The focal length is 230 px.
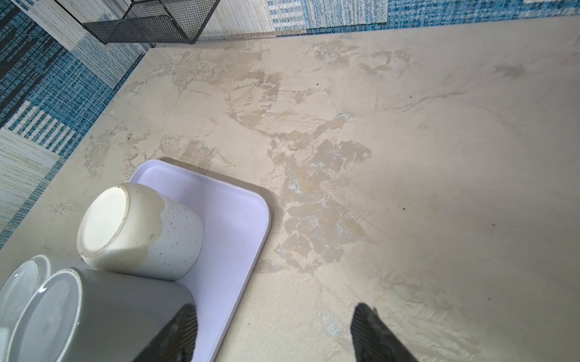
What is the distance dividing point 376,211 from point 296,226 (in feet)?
0.262

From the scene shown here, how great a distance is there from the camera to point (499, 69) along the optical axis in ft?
0.824

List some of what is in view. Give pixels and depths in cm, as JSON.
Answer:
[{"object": "tray", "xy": [234, 217], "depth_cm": 27.4}]

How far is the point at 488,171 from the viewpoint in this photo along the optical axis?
213 millimetres

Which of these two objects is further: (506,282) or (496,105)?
(496,105)

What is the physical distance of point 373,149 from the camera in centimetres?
25.8

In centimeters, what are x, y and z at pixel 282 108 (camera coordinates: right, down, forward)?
(-1.2, -9.5, 33.1)

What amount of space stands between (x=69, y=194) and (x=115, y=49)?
0.393 metres

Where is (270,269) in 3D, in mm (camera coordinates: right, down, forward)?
(-21, 85, 235)

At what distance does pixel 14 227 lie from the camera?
1.631ft

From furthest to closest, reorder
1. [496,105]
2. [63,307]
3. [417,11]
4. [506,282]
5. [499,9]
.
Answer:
[417,11], [499,9], [496,105], [506,282], [63,307]

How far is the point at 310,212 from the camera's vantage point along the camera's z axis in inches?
9.79

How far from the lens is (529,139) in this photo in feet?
0.703

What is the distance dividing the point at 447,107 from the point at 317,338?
0.246m

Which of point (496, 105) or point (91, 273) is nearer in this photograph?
point (91, 273)

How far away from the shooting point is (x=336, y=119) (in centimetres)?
29.1

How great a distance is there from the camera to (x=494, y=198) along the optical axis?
20.2 centimetres

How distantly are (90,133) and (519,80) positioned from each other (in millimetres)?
740
